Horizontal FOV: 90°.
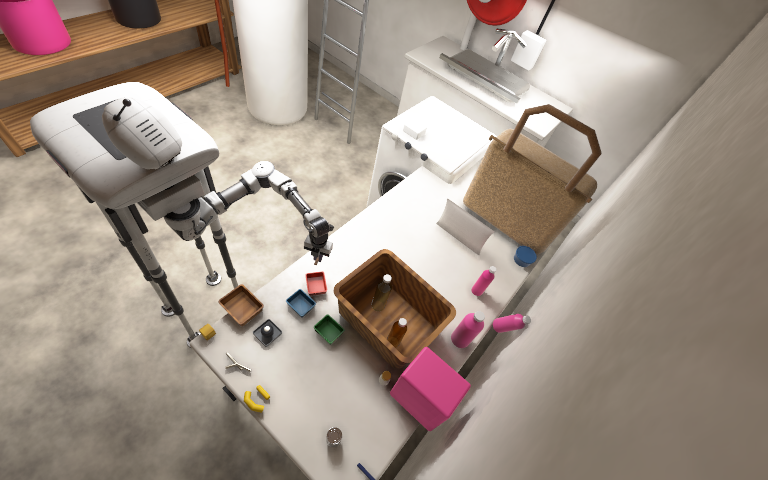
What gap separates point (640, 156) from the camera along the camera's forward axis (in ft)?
8.604

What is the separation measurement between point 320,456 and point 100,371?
1537 mm

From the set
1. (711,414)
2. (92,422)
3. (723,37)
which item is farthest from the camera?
(723,37)

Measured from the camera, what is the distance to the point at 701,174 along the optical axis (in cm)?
95.7

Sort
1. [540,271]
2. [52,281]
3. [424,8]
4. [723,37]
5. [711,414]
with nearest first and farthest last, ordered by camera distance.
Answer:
1. [711,414]
2. [723,37]
3. [52,281]
4. [540,271]
5. [424,8]

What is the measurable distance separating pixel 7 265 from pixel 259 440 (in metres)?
1.958

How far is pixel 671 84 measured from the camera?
2486 millimetres

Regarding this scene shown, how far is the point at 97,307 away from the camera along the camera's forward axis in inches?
92.87

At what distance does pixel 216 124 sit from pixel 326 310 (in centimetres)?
251.4

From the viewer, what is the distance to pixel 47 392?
2056 mm

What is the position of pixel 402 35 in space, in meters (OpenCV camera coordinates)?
(0.172, -1.906, 3.587)

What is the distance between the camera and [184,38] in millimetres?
3932

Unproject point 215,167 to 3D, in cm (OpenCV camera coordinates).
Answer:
(-139.0, -59.8, 317.4)

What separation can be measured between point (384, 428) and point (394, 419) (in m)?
0.053

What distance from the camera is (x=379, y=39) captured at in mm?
3781

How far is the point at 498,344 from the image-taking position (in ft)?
7.225

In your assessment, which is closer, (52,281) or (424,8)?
(52,281)

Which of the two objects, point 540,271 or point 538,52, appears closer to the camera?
point 538,52

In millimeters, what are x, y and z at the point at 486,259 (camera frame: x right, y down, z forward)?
(560, 107, 2103)

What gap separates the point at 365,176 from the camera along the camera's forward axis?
3398 mm

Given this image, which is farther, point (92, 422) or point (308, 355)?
point (92, 422)

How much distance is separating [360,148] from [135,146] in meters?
2.570

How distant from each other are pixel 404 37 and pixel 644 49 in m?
1.968
